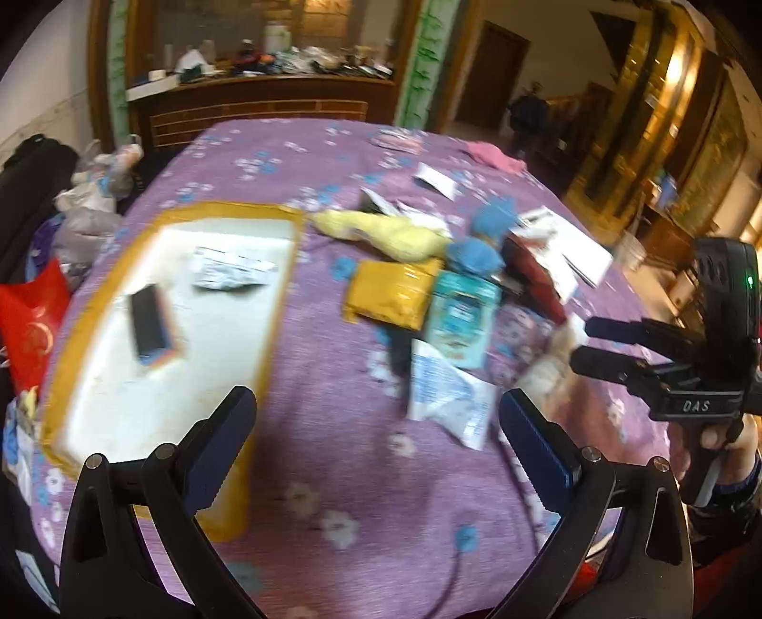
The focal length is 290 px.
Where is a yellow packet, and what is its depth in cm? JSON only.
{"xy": [390, 295], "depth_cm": 23.8}
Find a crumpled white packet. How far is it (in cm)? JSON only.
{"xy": [228, 271], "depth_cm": 25.4}
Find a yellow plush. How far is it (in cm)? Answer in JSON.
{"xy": [390, 233], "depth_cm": 28.9}
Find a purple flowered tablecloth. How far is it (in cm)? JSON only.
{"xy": [334, 476], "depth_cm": 17.4}
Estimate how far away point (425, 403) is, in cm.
19.1
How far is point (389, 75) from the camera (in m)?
0.944
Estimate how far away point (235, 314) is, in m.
0.240
